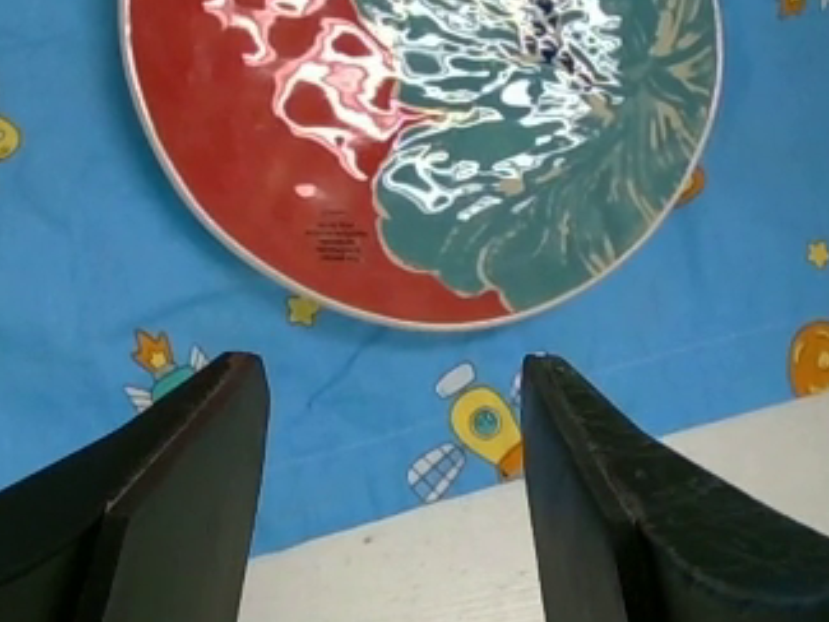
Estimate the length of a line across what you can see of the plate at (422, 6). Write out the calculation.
Actual size: about 21.5 cm
Edge pixels: (121, 22), (718, 22)
Size in the image = 718 - 121 = 597 px
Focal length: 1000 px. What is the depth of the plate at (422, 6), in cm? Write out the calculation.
Distance from the camera = focal length * actual size / size in the image = 1000 * 21.5 / 597 = 36.0 cm
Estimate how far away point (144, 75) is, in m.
0.319
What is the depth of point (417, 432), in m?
0.358
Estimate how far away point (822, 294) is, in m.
0.407
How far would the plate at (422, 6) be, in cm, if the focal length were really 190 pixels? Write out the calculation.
Distance from the camera = focal length * actual size / size in the image = 190 * 21.5 / 597 = 6.8 cm
